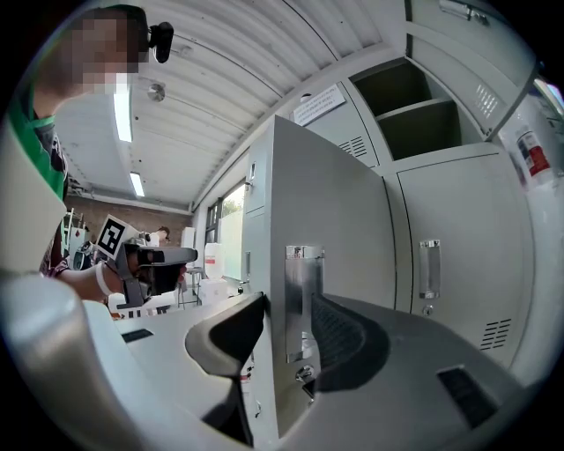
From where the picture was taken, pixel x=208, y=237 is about 3.7 metres away.
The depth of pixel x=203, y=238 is 3.7 metres.
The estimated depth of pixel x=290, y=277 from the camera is 0.1 metres.
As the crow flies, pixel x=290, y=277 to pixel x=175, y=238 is 5.2 metres.
